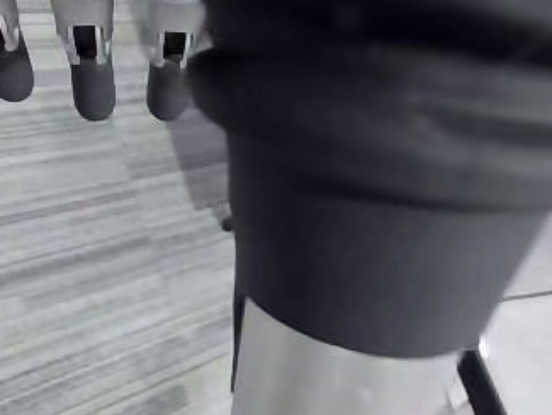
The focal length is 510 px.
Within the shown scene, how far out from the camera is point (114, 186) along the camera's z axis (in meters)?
0.681

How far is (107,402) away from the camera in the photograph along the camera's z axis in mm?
611

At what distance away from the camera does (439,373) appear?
6.2 centimetres

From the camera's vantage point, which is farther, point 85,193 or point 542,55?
point 85,193

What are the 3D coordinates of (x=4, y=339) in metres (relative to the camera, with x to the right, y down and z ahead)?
(-0.312, 0.153, 0.549)

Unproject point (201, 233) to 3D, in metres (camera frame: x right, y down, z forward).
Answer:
(-0.114, 0.039, 0.758)

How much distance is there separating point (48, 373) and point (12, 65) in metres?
0.524

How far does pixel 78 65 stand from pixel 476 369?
111.9cm

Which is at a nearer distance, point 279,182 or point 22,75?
point 279,182

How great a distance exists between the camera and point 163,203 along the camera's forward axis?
0.728 metres

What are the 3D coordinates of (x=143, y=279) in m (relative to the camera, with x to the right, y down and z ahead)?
(-0.182, 0.099, 0.678)

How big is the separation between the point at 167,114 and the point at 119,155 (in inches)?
21.64

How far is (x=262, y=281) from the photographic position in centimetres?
6.4

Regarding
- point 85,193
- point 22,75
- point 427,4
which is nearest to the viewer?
point 427,4

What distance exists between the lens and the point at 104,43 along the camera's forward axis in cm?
16.2

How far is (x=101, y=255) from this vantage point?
646 millimetres

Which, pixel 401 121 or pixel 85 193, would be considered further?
pixel 85 193

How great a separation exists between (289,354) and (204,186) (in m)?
0.732

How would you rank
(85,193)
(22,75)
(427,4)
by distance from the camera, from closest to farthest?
(427,4) < (22,75) < (85,193)

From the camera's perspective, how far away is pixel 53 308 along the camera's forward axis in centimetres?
59.1

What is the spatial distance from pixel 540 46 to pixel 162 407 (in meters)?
0.687

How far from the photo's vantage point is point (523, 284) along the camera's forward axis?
1012 millimetres

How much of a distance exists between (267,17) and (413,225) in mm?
26
